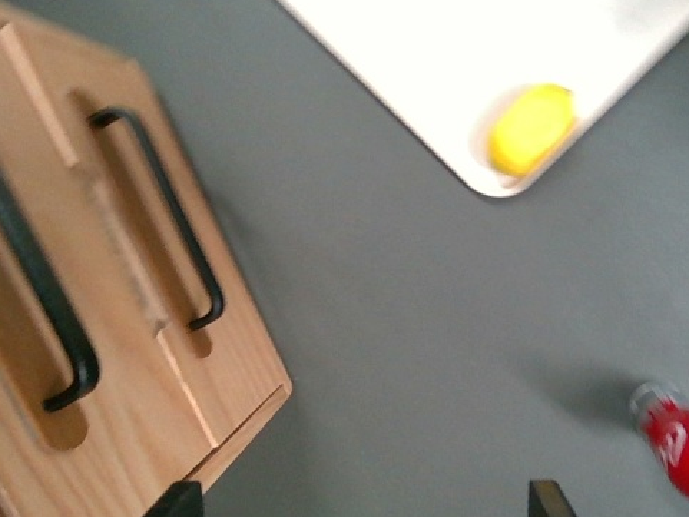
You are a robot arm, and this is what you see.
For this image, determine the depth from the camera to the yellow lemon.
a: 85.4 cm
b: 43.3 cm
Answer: b: 43.3 cm
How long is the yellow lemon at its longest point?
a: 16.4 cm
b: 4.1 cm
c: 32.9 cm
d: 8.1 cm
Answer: d: 8.1 cm
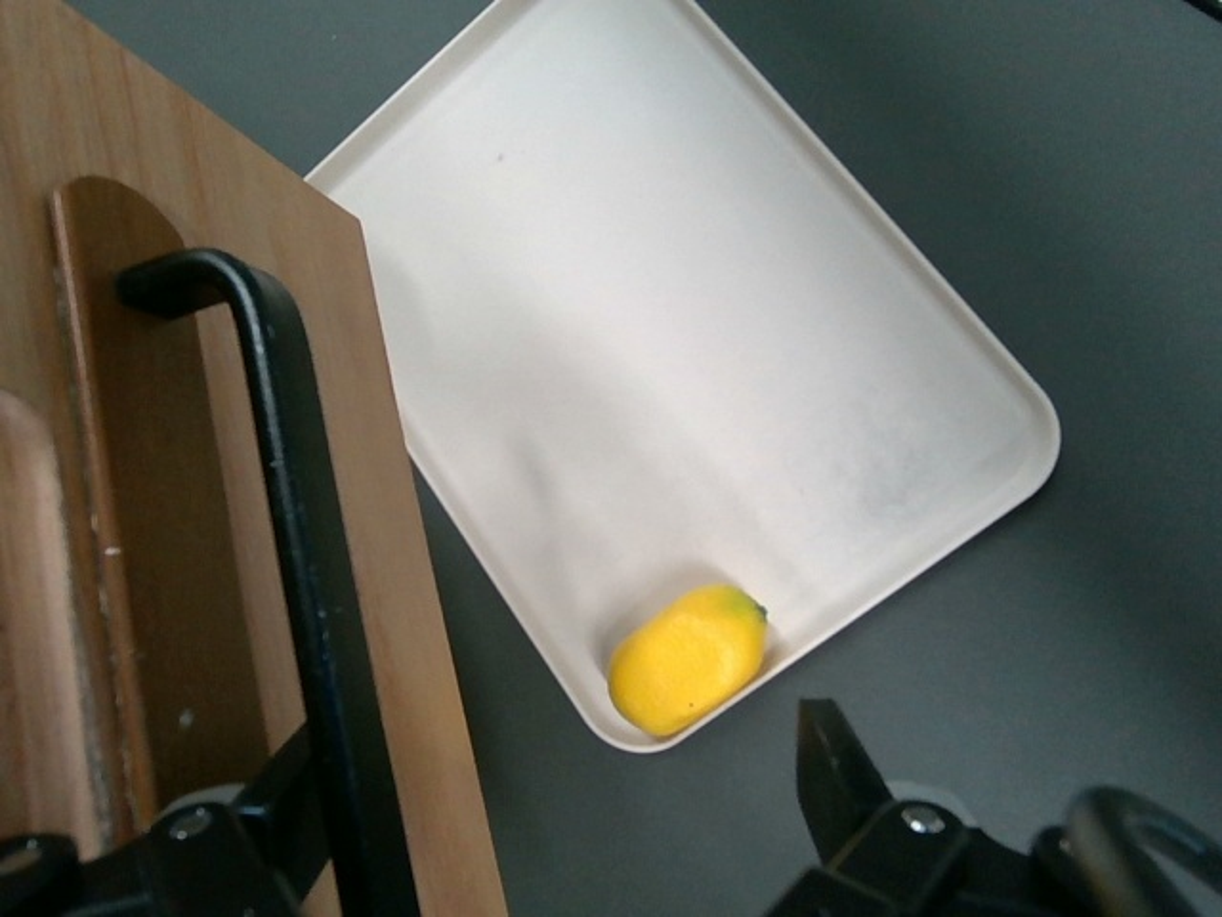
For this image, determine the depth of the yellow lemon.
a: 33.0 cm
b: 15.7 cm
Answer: a: 33.0 cm
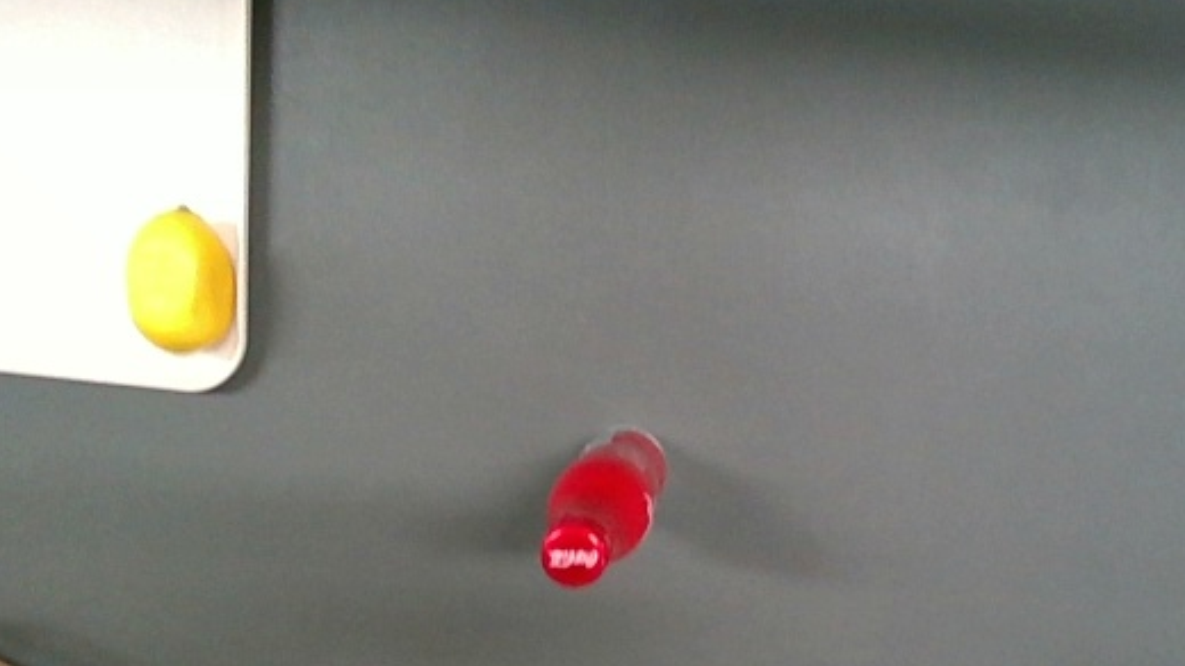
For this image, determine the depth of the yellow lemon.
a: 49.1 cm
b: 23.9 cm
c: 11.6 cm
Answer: a: 49.1 cm
